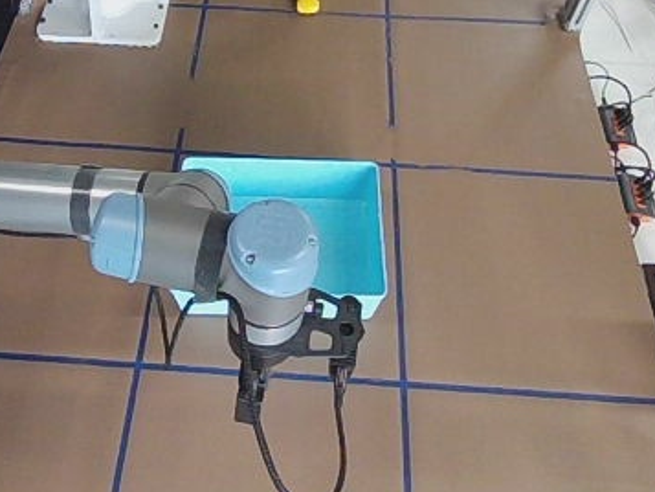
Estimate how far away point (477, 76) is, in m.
1.364
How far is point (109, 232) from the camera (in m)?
0.571
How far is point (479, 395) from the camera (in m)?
0.998
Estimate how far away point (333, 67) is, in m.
1.380
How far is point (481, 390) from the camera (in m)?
1.003
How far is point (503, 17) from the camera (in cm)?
146.8
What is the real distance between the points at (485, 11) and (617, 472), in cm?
93.9
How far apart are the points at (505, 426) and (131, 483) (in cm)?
53.5
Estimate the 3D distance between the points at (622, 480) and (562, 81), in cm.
74.6
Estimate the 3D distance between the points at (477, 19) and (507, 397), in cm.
81.7
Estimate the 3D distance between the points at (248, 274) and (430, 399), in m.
0.569
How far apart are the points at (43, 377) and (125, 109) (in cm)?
52.9
